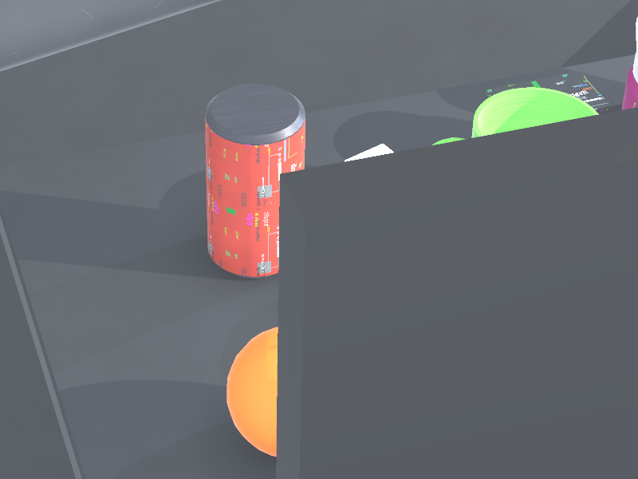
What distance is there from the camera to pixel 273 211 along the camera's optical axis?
1.169m

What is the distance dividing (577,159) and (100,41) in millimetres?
1235

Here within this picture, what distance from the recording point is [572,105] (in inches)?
47.33

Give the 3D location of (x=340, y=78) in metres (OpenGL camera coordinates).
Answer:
(0.022, 0.159, -1.742)

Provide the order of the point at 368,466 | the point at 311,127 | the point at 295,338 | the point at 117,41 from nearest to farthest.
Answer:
the point at 295,338, the point at 368,466, the point at 311,127, the point at 117,41

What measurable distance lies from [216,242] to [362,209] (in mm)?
791

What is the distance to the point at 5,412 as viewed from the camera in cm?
187.7

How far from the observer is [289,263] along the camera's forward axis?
1.407ft

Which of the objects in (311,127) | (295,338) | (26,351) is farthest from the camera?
(26,351)

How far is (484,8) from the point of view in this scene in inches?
68.71

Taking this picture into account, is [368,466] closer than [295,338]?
No

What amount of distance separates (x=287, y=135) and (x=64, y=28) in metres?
0.435

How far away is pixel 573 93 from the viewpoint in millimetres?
1385

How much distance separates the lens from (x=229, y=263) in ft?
3.939

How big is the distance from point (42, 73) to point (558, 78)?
500 mm

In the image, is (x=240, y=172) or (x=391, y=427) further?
(x=240, y=172)

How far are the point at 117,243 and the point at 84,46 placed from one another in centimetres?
43.4

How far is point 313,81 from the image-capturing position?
1733mm

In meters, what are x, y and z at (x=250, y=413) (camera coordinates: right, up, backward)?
(-0.040, -0.103, -1.041)

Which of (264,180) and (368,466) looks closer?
(368,466)

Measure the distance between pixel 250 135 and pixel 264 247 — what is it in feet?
0.300

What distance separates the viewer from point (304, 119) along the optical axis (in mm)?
1151

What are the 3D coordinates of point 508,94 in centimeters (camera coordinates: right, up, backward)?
(13.0, 9.9, -120.3)
